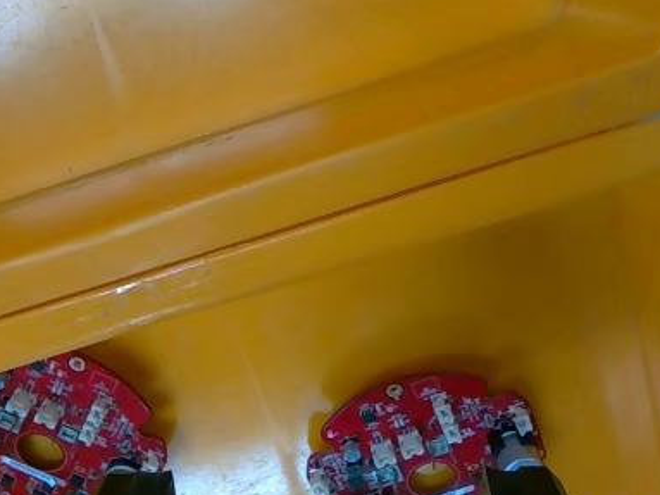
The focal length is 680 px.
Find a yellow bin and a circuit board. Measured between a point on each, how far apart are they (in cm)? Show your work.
Yellow bin: at (247, 37), depth ≈ 23.0 cm
Circuit board: at (397, 438), depth ≈ 25.7 cm
Offset in the image plane ≈ 15.6 cm
Depth offset = 25.7 - 23.0 = 2.7 cm
Total distance = √(offset in the image plane² + depth offset²) = √(15.6² + 2.7²) = 15.8 cm
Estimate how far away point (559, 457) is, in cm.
27.6
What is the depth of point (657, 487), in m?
0.281
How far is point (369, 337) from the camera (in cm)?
26.1
